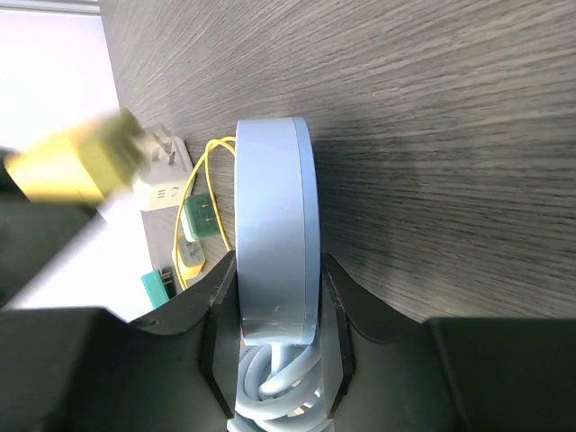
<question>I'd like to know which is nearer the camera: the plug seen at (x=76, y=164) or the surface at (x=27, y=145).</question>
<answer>plug seen at (x=76, y=164)</answer>
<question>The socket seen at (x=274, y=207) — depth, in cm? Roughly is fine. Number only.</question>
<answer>11</answer>
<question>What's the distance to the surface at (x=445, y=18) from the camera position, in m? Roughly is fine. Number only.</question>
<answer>0.11</answer>
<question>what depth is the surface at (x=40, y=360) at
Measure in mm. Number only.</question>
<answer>32</answer>
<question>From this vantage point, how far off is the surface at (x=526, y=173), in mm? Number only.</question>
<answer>98</answer>
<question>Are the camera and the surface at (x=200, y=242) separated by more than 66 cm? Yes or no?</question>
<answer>No</answer>
